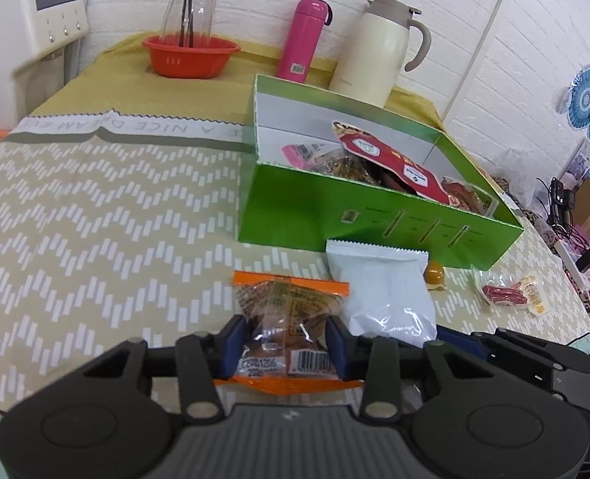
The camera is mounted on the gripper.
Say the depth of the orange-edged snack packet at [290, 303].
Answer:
15.1 cm
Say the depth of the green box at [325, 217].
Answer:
21.2 cm
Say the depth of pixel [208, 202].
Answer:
24.4 cm
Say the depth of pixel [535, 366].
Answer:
12.7 cm
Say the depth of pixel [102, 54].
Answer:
47.2 cm
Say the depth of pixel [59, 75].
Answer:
45.0 cm
